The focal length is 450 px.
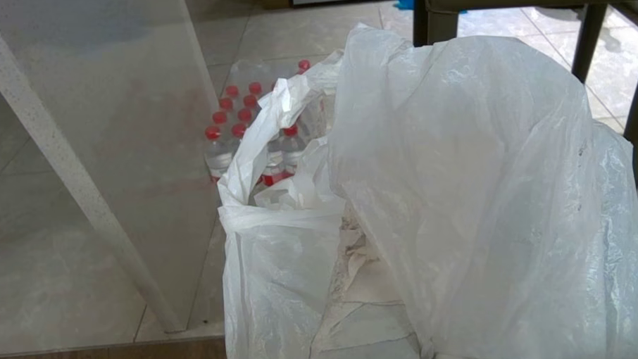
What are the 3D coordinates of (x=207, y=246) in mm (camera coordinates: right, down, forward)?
(-254, 154, 1068)

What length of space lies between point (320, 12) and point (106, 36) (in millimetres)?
1527

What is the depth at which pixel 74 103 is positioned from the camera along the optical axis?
659 mm

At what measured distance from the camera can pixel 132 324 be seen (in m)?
0.942

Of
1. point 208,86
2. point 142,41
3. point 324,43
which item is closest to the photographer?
point 142,41

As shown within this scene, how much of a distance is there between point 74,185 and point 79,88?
0.135m

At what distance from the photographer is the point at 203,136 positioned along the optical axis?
1.122 meters

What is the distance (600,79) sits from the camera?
1.426 metres

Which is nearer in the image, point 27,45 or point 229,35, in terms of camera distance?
point 27,45

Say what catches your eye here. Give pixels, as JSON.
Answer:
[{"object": "trash bag", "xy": [474, 218]}]

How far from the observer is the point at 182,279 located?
922mm

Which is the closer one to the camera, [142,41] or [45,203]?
[142,41]

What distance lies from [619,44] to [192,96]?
59.44 inches

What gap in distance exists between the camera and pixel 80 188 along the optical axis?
2.207ft

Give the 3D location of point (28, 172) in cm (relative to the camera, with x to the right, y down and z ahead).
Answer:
(-85.3, -1.9, 143.1)

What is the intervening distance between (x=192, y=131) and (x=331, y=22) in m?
1.187

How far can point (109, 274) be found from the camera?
3.469 feet

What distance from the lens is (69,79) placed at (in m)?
0.656
